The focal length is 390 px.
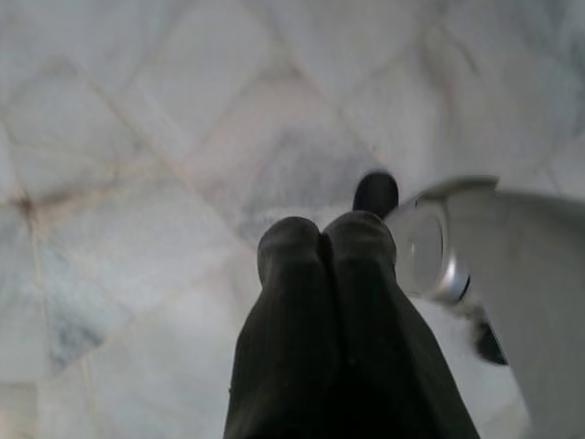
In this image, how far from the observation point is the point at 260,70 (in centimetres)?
60.5

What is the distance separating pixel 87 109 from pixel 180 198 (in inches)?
7.99

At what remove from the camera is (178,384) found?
653 mm

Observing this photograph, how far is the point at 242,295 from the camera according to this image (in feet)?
2.133

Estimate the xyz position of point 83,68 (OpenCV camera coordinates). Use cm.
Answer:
(-33.2, -23.9, 60.8)

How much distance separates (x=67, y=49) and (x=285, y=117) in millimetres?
360

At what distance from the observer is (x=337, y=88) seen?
60.9 centimetres

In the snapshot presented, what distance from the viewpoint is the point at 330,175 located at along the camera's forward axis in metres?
0.624

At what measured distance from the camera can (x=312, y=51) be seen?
60.2 centimetres

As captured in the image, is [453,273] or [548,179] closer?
[453,273]

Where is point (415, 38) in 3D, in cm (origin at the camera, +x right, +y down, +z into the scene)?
(19.0, -28.0, 60.3)

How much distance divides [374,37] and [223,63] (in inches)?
9.34

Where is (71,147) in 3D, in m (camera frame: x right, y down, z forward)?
(-0.359, -0.117, 0.624)

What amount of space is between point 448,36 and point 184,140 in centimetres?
44.3

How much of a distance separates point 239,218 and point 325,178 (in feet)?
0.501

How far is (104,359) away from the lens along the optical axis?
65.0cm

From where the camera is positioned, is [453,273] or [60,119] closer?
[453,273]

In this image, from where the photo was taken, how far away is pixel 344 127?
616mm

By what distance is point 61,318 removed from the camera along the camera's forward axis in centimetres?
64.7

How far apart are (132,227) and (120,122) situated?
0.170 meters

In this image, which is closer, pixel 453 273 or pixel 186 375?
pixel 453 273
